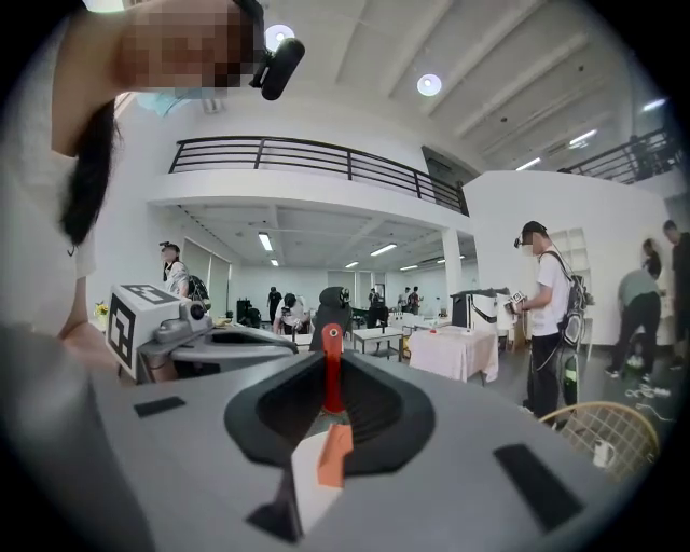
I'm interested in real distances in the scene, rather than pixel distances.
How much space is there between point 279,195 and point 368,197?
1.267 metres

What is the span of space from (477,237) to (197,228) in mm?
6104

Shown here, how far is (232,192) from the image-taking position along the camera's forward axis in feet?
5.809

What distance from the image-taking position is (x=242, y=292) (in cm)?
565.5

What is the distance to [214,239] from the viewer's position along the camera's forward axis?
3.731 metres

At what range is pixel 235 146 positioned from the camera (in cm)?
194.2

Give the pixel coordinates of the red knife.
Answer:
[332,371]

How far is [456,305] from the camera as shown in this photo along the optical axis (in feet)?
7.089

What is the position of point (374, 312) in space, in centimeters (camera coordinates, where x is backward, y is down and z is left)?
(-402.9, 92.0, -88.5)

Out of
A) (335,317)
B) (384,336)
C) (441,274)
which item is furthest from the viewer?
(441,274)

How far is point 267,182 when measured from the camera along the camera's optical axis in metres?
1.895

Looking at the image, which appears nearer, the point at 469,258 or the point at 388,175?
the point at 388,175

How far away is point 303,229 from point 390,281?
3.770 metres

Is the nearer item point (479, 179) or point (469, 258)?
point (479, 179)

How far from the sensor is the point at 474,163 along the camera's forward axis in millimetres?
3797

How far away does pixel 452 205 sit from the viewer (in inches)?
127.41

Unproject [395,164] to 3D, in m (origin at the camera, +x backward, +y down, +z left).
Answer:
(-2.755, -2.192, -1.089)

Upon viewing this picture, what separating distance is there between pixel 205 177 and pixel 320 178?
64.02 inches
